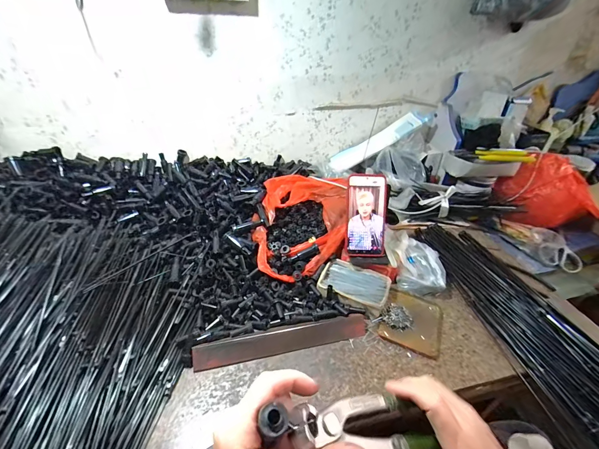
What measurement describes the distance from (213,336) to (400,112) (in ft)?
2.692

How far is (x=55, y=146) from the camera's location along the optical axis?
0.721m

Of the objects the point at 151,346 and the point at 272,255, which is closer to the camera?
the point at 151,346

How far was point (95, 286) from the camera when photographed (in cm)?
48.1

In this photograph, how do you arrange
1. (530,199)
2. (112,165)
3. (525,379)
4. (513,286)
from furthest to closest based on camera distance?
(530,199)
(112,165)
(513,286)
(525,379)

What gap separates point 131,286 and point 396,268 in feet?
1.663

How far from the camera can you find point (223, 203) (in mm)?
672

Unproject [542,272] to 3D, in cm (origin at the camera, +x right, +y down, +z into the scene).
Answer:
(63.3, 12.4, 74.0)

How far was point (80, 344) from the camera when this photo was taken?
41.5cm

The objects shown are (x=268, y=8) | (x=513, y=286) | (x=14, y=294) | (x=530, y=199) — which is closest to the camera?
(x=14, y=294)

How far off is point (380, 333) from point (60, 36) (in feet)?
2.887

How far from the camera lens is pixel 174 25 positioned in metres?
0.634

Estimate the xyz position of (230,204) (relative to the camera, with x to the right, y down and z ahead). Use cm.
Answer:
(-16.2, -4.7, 66.4)

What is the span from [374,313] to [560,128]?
1.053 m

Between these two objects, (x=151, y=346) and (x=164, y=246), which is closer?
(x=151, y=346)

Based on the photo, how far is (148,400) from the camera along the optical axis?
0.400m

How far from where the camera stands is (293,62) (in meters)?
0.731

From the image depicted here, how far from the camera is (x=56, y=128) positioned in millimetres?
698

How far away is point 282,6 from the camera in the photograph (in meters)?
0.658

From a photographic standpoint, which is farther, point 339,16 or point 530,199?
point 530,199

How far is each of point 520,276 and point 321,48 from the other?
72.3cm

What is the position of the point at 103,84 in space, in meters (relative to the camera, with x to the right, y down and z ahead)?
(-0.459, -0.328, 0.666)

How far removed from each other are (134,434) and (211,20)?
778 millimetres
